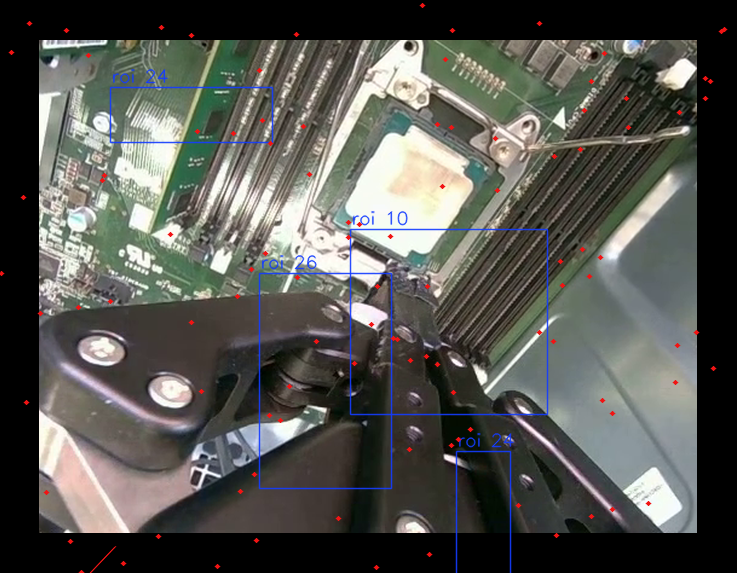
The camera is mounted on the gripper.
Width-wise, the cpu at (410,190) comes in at 43 mm.
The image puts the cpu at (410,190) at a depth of 198 mm.
